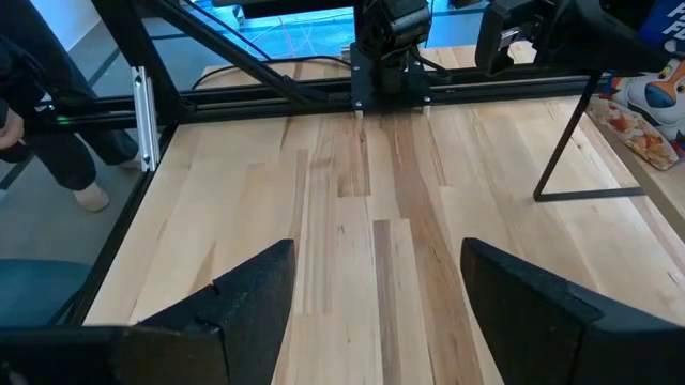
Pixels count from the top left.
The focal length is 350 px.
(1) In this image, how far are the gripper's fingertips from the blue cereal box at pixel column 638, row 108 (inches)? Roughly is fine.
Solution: 12 inches
